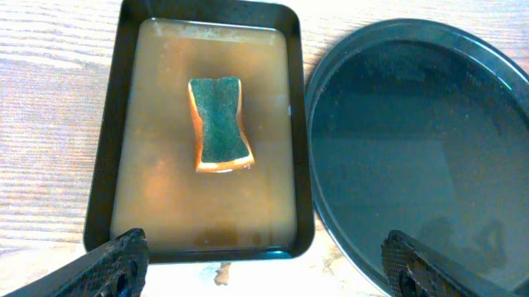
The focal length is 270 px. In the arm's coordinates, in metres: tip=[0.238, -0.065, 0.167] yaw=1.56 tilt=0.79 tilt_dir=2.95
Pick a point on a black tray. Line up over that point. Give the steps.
Black tray: pixel (230, 12)
Going straight down, the gripper lands at: (233, 239)
Gap right in the picture ≈ -0.016 m
Gap up in the picture ≈ 0.247 m
Picture right, in the arm's axes = (cos(yaw), sin(yaw)) = (cos(1.56), sin(1.56)) = (0.011, 1.000)
Picture up, in the arm's axes = (-sin(yaw), cos(yaw)) = (-1.000, 0.011)
Move = gap right * picture right + gap up * picture up = -0.016 * (0.011, 1.000) + 0.247 * (-1.000, 0.011) = (-0.247, -0.013) m
Goal = tip + move = (0.238, -0.065) + (-0.247, -0.013) = (-0.009, -0.078) m
Length of the move = sqrt((-0.247)^2 + (-0.013)^2) = 0.247 m
Lined up before the move (within 0.02 m)? 0.247 >= 0.02, so no
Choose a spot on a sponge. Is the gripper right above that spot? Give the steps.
Sponge: pixel (225, 155)
Going straight down, the gripper lands at: (233, 239)
Gap right in the picture ≈ -0.012 m
Gap up in the picture ≈ 0.074 m
Picture right, in the arm's axes = (cos(yaw), sin(yaw)) = (cos(1.56), sin(1.56)) = (0.011, 1.000)
Picture up, in the arm's axes = (-sin(yaw), cos(yaw)) = (-1.000, 0.011)
Move = gap right * picture right + gap up * picture up = -0.012 * (0.011, 1.000) + 0.074 * (-1.000, 0.011) = (-0.074, -0.011) m
Goal = tip + move = (0.238, -0.065) + (-0.074, -0.011) = (0.164, -0.076) m
Length of the move = sqrt((-0.074)^2 + (-0.011)^2) = 0.075 m
Lined up (within 0.02 m)? 0.075 >= 0.02, so no
